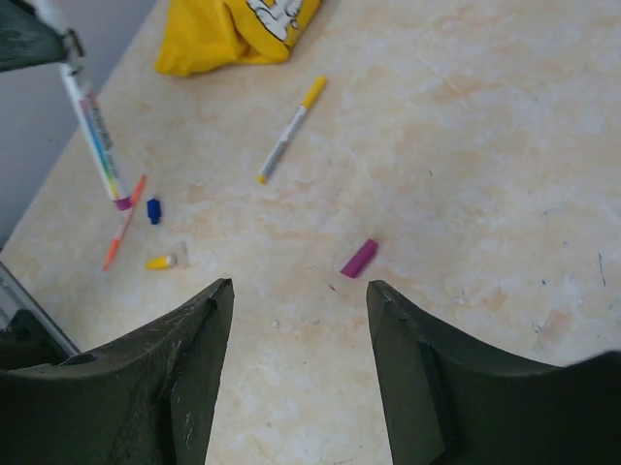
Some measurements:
If the blue cap near <153, 208> tows the pen near <289, 131> behind it, which way is the pair heading in the image, left or right?

left

An arrow in the image starts at the yellow cap near <320, 82> and ends at the blue cap near <153, 208>. Ignoring vertical movement, which way does it point, right or left?

left

